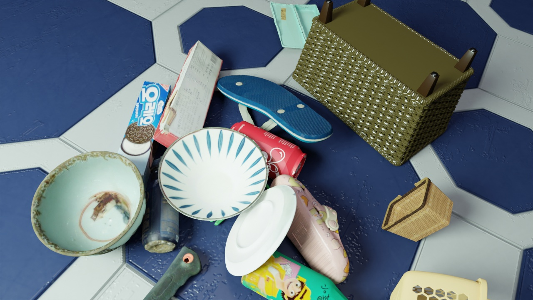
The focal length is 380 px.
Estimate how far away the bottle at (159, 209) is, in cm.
63.1
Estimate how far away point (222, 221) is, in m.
0.668
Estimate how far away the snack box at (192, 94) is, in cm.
76.3
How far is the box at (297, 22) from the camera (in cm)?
99.5
